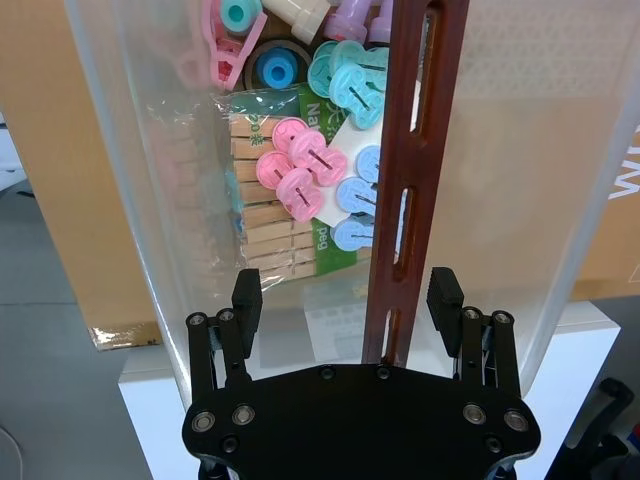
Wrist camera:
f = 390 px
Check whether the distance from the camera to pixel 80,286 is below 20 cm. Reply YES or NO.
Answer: NO
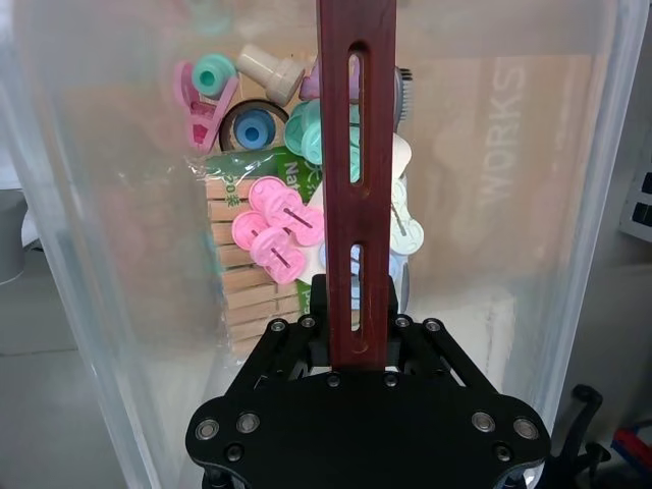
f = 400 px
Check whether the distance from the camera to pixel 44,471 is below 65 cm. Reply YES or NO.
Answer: NO
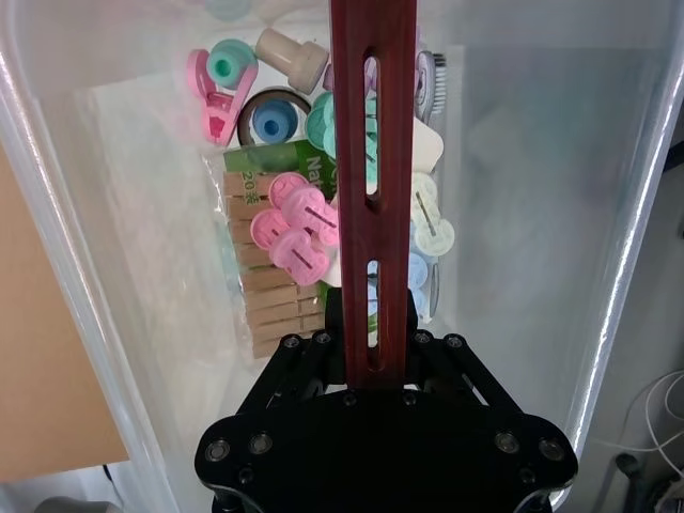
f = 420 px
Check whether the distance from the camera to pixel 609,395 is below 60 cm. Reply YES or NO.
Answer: NO
